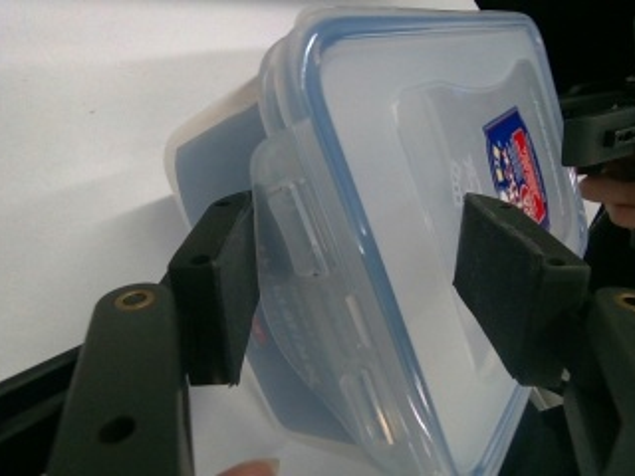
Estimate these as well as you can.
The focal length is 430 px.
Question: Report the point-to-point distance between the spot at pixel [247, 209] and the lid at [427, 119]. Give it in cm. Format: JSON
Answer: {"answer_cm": 7.0}

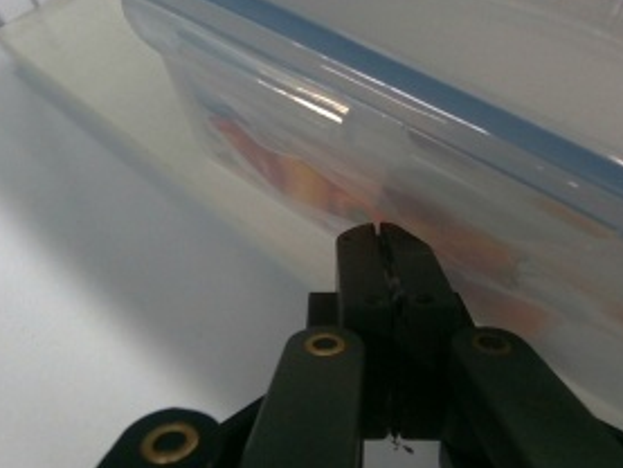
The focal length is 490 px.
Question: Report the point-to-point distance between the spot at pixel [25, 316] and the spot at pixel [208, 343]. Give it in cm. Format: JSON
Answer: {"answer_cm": 5.5}

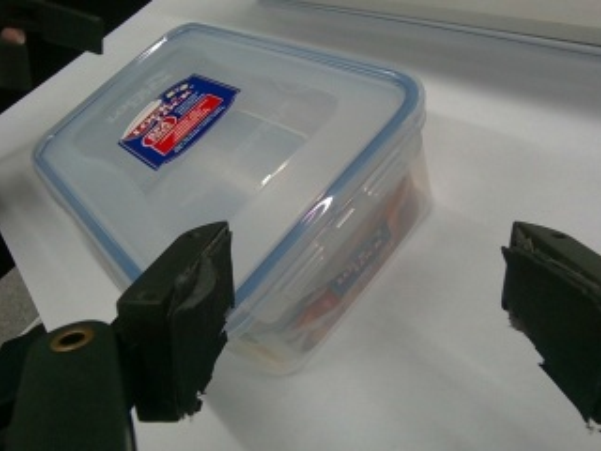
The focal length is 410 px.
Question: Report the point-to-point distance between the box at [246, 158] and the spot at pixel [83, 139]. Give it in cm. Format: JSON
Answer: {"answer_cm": 11.1}

